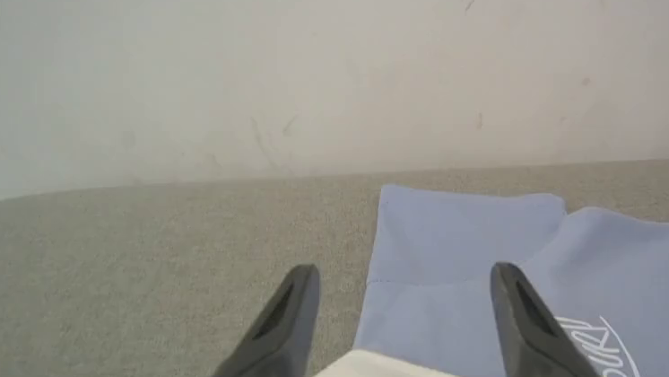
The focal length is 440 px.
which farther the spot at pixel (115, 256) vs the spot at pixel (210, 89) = spot at pixel (210, 89)
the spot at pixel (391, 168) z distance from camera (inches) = 22.8
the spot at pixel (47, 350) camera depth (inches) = 10.9
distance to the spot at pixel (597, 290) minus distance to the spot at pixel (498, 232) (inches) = -2.4
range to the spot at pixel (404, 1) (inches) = 18.1
